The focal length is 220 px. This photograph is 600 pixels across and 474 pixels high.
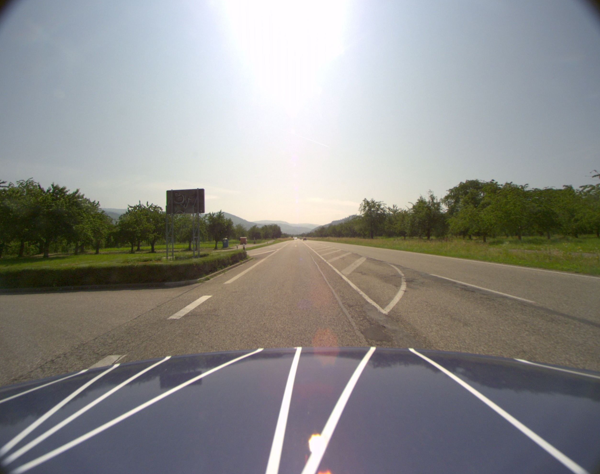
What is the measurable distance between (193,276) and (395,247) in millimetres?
20797

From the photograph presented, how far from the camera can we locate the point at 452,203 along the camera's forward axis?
72.5 metres

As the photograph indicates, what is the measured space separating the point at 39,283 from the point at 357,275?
37.7 ft

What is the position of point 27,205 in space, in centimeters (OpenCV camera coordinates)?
(-2649, -304, 2122)

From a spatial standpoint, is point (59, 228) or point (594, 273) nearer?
point (594, 273)

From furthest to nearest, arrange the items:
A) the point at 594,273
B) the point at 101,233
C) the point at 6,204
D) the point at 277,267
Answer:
the point at 101,233, the point at 6,204, the point at 277,267, the point at 594,273

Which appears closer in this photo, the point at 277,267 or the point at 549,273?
the point at 549,273

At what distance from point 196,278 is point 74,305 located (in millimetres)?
3165

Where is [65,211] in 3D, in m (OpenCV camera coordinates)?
(-24.54, -2.65, 22.81)

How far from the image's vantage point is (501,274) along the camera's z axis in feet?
26.8

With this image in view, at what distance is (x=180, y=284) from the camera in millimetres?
7642

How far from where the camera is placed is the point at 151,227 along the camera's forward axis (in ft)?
107

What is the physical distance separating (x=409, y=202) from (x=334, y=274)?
28722 mm

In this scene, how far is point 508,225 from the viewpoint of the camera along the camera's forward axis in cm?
2084

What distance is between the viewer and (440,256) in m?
14.3

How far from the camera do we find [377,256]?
16.1 metres

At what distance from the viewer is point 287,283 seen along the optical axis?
7840 millimetres

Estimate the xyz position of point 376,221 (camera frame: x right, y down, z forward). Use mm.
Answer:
(18755, -3851, 53580)

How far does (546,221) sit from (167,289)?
33.9 meters

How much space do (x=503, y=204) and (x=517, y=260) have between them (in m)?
14.4

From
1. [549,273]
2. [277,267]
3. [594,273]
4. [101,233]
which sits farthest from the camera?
[101,233]

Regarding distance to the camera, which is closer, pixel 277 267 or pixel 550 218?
pixel 277 267

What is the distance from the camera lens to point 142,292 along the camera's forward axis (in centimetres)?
723
